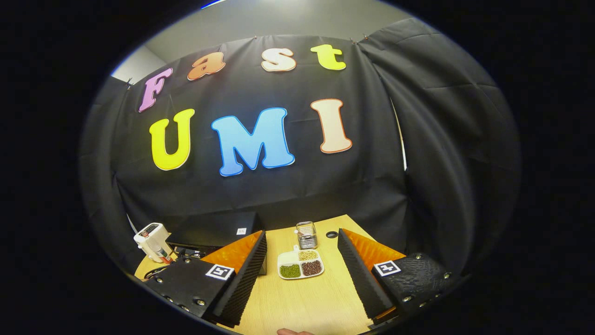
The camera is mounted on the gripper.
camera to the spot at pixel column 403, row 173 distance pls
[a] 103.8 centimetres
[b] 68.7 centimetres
b
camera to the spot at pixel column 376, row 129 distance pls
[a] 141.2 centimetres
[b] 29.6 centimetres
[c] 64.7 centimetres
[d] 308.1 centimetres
c
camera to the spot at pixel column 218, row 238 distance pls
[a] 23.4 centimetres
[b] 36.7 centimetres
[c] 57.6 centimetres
b
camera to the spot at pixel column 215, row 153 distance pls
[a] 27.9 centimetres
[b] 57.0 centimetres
b
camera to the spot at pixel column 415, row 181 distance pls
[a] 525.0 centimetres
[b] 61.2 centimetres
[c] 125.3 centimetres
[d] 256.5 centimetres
b
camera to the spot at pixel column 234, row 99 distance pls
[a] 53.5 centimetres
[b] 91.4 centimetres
a
